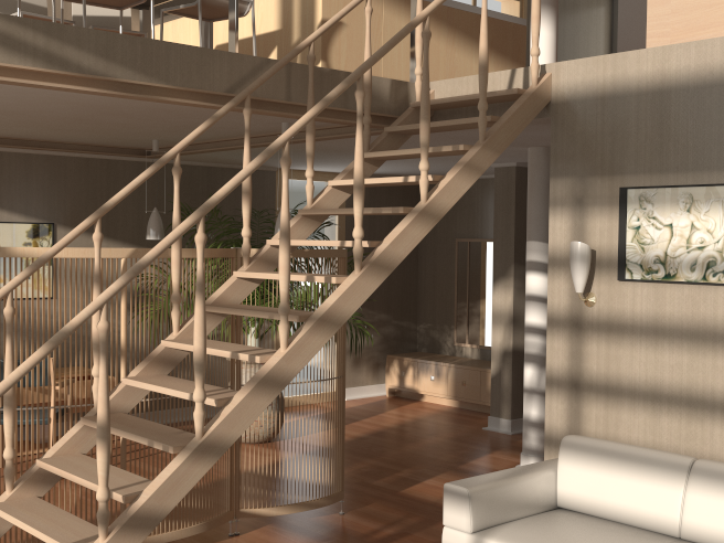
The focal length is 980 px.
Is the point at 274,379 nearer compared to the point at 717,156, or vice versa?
the point at 274,379

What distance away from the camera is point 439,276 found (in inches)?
426

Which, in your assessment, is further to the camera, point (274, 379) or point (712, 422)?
point (712, 422)

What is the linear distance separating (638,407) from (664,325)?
0.46 m

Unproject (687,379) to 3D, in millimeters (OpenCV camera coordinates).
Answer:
(1616, 535, 4788)

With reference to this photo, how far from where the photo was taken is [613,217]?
201 inches

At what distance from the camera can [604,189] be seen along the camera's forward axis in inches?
203

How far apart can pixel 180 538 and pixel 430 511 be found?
5.44ft

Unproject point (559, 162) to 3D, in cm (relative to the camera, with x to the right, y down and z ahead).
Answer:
(109, -60, 538)

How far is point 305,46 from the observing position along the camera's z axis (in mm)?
5480

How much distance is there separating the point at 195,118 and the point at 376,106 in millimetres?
1267

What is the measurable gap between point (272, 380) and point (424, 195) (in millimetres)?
1239

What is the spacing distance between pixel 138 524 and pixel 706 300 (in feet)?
9.25

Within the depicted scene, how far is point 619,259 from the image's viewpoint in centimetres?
506

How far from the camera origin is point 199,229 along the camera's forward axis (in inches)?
158

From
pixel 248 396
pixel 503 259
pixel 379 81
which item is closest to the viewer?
pixel 248 396

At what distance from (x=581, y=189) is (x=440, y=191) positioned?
89cm

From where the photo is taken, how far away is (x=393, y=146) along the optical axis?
5914 millimetres

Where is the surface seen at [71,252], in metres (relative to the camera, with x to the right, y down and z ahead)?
(-1.41, -0.09, 4.84)

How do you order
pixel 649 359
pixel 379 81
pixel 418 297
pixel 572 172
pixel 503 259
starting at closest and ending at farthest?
pixel 649 359 < pixel 572 172 < pixel 379 81 < pixel 503 259 < pixel 418 297

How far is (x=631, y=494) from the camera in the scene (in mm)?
4465

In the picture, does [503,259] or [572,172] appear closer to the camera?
[572,172]

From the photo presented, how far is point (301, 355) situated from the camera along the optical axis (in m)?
4.35
